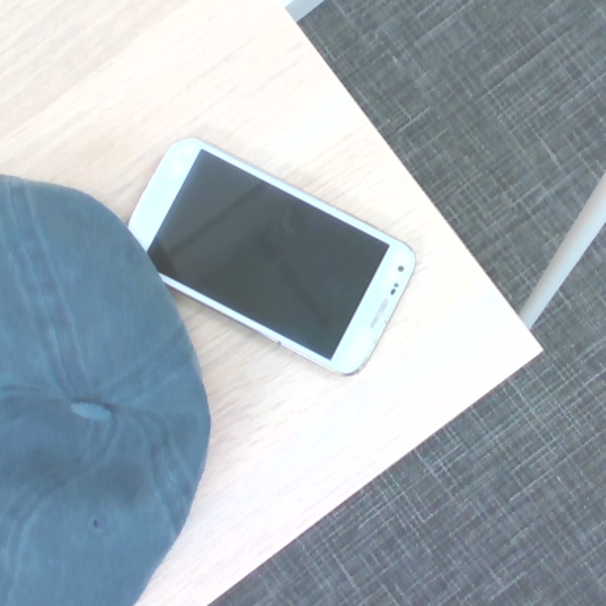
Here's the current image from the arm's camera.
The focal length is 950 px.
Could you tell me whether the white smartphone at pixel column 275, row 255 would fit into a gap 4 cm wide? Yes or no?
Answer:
No.
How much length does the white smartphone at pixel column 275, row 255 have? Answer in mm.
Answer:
Approximately 127 mm.
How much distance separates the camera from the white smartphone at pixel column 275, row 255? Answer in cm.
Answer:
Approximately 43.6 cm.
